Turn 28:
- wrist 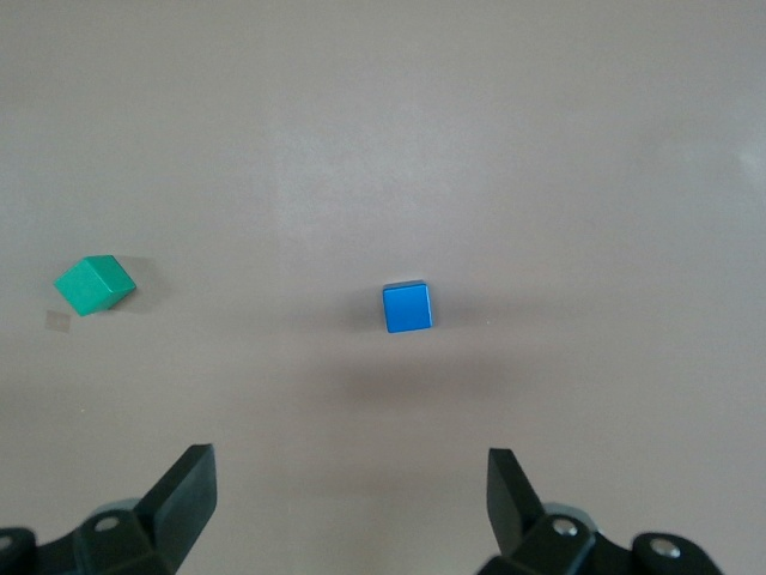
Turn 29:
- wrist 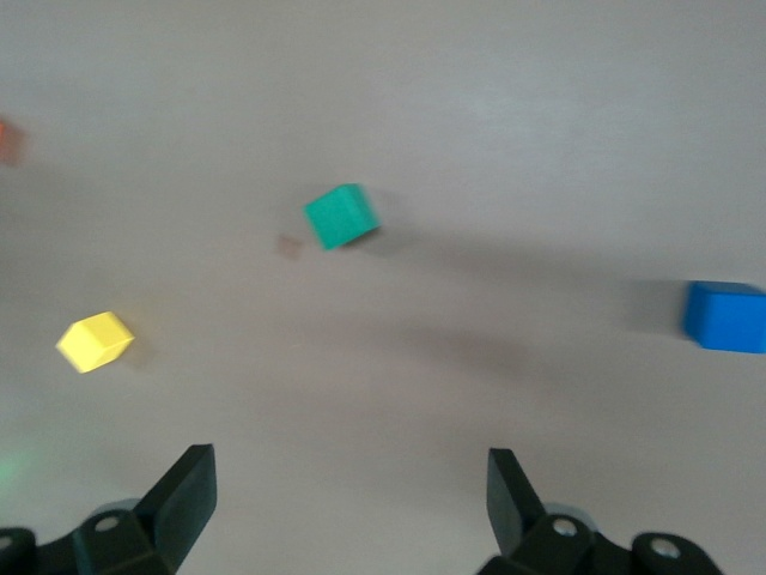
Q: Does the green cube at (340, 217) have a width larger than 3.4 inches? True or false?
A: false
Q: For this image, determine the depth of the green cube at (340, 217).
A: 17.3 inches
